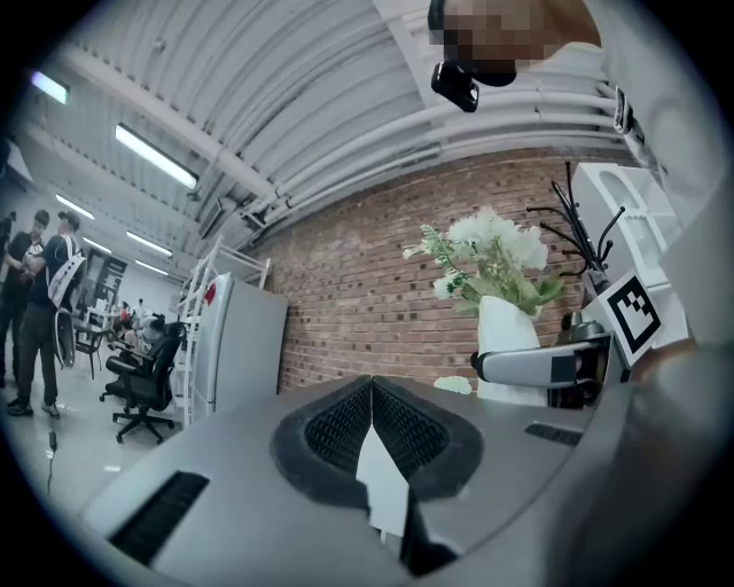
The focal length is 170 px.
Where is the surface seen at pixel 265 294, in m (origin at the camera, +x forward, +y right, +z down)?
(1.199, -0.774, 0.016)

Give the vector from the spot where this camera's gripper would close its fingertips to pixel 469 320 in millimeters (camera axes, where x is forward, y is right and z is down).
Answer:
(681, 501, 90)

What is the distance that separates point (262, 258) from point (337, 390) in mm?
2462

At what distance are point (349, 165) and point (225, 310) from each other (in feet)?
4.730

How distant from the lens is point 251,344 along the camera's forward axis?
1.061 meters

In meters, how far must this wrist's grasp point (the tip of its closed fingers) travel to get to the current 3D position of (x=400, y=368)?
0.864

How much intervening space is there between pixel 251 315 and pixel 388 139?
5.590 feet

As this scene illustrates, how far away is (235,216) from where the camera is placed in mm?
1818

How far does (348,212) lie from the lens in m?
1.487

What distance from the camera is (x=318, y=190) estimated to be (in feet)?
4.814

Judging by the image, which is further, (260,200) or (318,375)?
(260,200)

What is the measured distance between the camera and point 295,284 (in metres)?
1.521

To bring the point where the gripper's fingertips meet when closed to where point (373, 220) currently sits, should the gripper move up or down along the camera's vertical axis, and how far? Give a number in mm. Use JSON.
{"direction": "up", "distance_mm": 616}

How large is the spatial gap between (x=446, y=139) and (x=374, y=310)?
1424 millimetres

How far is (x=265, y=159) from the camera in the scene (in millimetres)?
1438

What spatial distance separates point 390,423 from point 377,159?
1572 mm

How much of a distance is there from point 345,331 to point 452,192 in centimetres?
122.0

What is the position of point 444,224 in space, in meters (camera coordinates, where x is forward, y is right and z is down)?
(1.010, 0.486, -0.433)

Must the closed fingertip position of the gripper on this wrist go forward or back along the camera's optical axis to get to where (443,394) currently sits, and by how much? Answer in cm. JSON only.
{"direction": "back", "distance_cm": 3.6}

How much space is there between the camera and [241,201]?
6.354 feet

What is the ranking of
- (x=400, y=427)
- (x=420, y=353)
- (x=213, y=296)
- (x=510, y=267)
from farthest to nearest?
(x=213, y=296)
(x=420, y=353)
(x=510, y=267)
(x=400, y=427)

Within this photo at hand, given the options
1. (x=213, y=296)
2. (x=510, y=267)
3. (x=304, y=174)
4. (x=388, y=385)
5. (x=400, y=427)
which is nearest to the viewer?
(x=400, y=427)

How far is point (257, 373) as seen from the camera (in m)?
1.065

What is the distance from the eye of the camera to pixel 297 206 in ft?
5.354

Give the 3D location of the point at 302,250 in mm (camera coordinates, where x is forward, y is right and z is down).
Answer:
(1636, -654, -414)

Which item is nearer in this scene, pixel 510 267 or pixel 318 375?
pixel 510 267

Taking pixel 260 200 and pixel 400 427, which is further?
pixel 260 200
